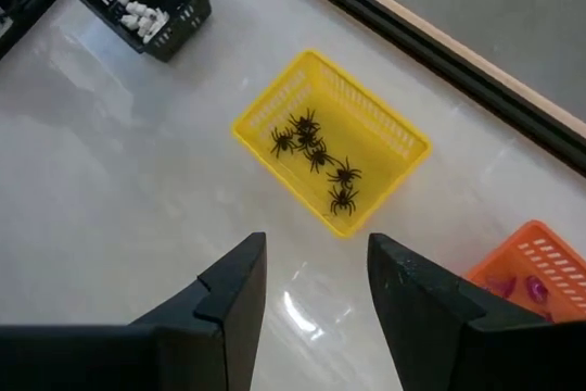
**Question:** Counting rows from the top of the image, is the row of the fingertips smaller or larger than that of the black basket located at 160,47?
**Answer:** Larger.

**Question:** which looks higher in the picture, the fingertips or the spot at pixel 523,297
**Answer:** The fingertips.

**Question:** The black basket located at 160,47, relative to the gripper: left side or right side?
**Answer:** Left.

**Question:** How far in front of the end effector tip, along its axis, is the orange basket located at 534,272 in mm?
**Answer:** About 169mm.

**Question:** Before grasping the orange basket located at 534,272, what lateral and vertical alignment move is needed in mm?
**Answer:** Right 202mm, then down 117mm.

